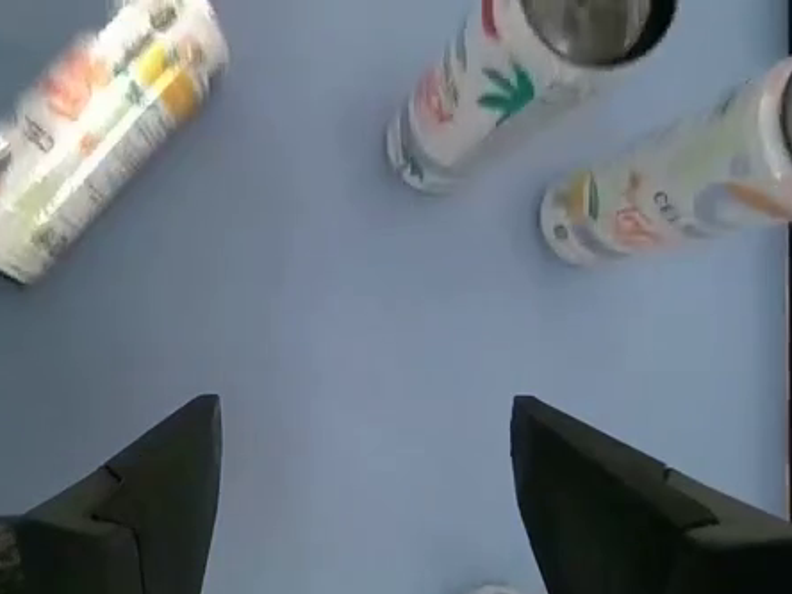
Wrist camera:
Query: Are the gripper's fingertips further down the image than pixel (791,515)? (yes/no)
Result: No.
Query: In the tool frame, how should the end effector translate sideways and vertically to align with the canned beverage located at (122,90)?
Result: Move 3.8 inches left and 2.5 inches up.
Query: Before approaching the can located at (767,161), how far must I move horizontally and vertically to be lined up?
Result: That's 5.6 inches right and 1.5 inches up.
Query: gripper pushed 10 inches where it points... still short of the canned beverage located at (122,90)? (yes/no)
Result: no
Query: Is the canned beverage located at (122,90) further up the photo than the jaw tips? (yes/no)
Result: Yes.
